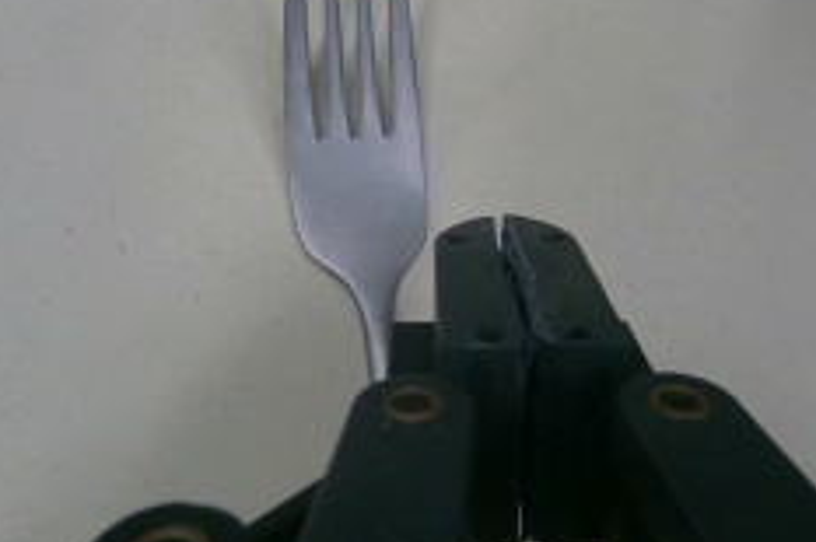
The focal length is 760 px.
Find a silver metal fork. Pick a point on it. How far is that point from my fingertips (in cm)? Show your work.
Where the fingertips would meet: pixel (502, 278), depth ≈ 11.4 cm
Silver metal fork: pixel (355, 152), depth ≈ 13.8 cm
Ahead = object depth - fingertip depth = 13.8 - 11.4 = 2.4 cm
Right of the fingertips ≈ -2.4 cm
Down from the fingertips ≈ -2.1 cm
Distance = √(ahead² + right² + down²) = √(2.4² + (-2.4)² + (-2.1)²) = 4.0 cm
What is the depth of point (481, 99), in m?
0.15
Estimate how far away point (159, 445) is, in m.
0.12
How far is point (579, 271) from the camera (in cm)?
9.0
